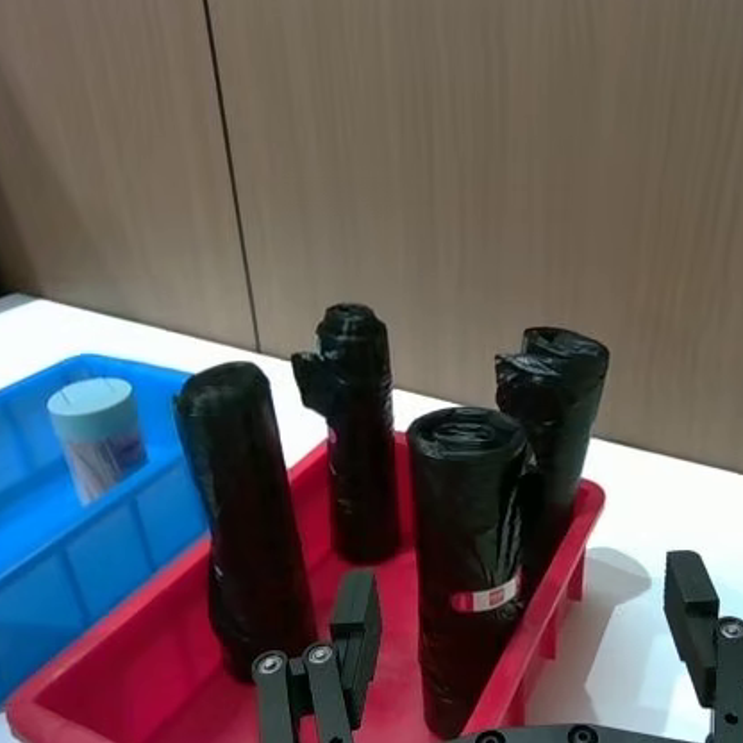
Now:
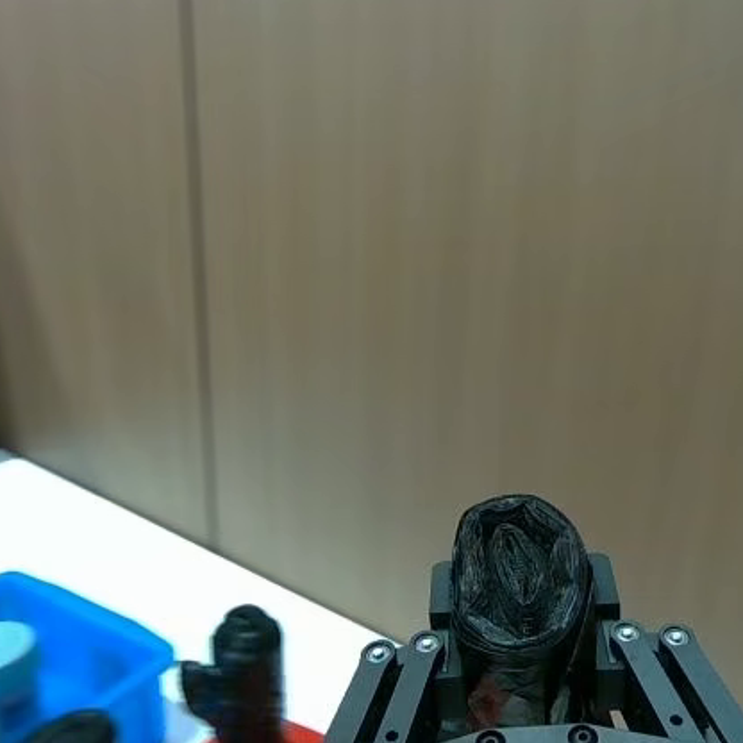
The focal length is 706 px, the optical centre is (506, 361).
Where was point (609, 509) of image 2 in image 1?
[660, 221]
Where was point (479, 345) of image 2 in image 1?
[520, 76]
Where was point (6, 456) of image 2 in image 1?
[29, 298]
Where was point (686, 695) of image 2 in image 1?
on the gripper
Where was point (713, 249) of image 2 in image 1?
out of view
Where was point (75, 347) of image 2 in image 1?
[87, 168]
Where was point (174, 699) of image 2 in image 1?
hidden
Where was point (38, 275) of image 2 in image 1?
[34, 96]
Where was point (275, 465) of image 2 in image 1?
[316, 249]
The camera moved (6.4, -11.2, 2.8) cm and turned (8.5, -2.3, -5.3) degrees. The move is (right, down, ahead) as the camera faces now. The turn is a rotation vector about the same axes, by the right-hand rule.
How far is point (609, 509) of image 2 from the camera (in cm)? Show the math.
Same point in image 1: (660, 221)
Lens distortion: small
Corrected for the turn = (660, 221) rotated by (-8.5, 2.3, 5.3) degrees = (695, 342)
Disparity in y = 342 - 509 = -167 px
Pixels from centre = 342 - 361 = -19 px
Depth = (focal length * move down - pixels from centre * move ahead) / disparity = (706 * (-11.2) - (-19) * 2.8) / (-167) = (-7907.2 - (-53.2)) / (-167) = -7854 / (-167) = 47.0 cm
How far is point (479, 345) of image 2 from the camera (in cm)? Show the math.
Same point in image 1: (520, 76)
Lens distortion: small
Corrected for the turn = (520, 76) rotated by (-8.5, 2.3, 5.3) degrees = (568, 195)
Disparity in y = 195 - 345 = -150 px
Pixels from centre = 195 - 361 = -166 px
Depth = (focal length * move down - pixels from centre * move ahead) / disparity = (706 * (-11.2) - (-166) * 2.8) / (-150) = (-7907.2 - (-464.8)) / (-150) = -7442.4 / (-150) = 49.6 cm
